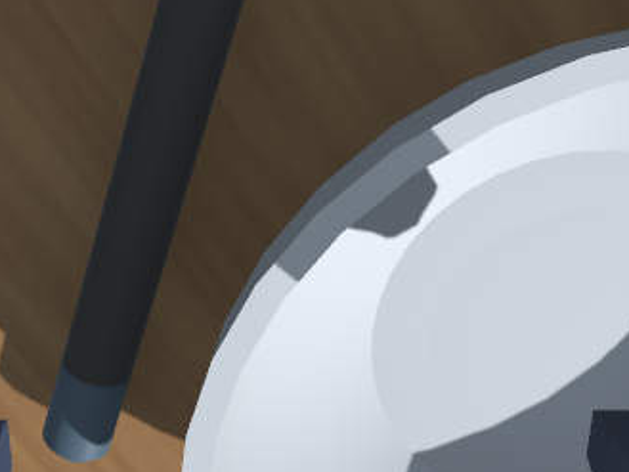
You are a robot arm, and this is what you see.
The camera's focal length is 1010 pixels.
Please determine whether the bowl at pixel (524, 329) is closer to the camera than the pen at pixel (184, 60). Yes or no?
No

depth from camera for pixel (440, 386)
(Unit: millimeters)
About 143 mm

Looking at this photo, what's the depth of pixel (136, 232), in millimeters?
About 123 mm

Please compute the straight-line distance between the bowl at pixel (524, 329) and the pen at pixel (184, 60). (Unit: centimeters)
About 5.9 cm

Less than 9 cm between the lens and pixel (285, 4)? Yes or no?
No

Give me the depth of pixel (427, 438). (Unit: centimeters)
About 14.6 cm

